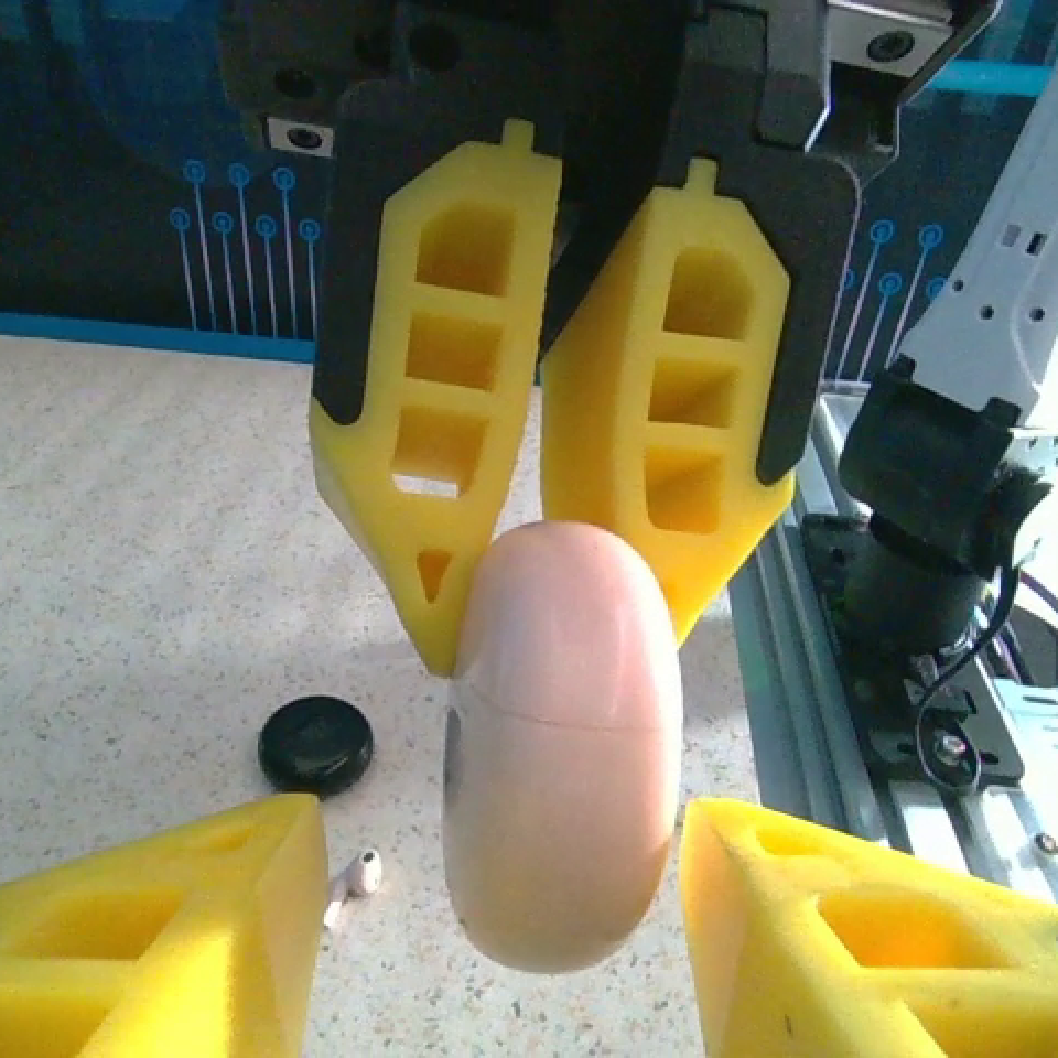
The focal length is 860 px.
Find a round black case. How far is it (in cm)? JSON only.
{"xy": [318, 743], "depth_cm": 36.4}
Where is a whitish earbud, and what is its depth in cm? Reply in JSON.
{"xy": [355, 876], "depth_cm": 32.8}
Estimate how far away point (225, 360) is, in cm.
69.3
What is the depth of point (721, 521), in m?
0.108
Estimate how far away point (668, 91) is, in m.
0.101
